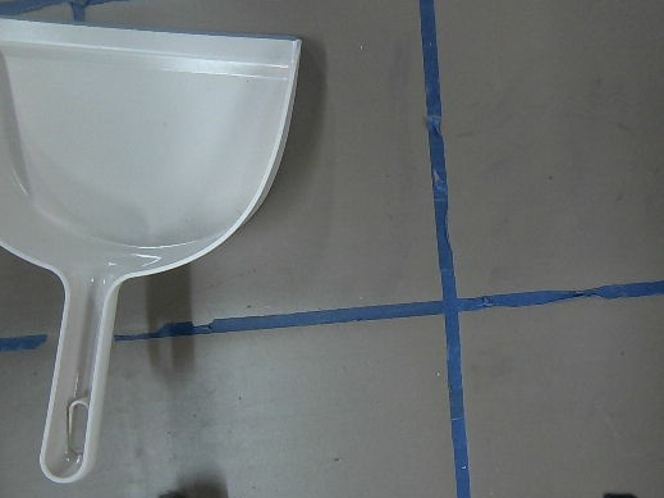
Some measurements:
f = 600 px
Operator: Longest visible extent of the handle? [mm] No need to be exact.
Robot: 127 mm.
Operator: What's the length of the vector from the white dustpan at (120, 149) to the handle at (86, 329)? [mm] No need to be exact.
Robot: 136 mm.
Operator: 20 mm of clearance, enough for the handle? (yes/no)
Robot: No.
